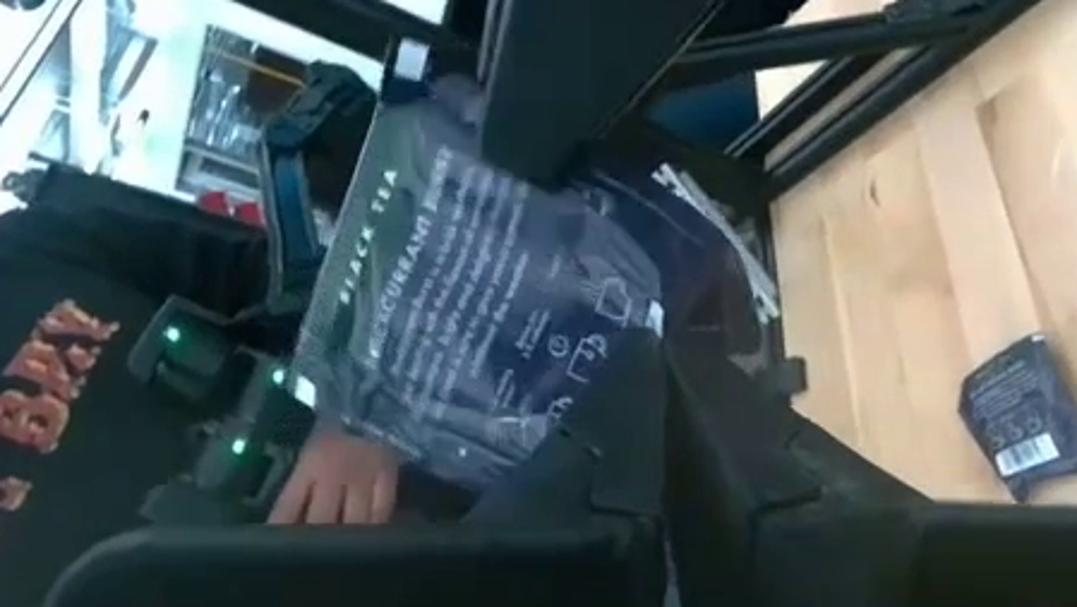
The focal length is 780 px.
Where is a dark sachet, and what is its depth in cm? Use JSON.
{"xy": [1018, 406], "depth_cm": 39.8}
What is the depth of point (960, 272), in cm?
47.4
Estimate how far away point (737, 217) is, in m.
0.673
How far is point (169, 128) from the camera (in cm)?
426.2
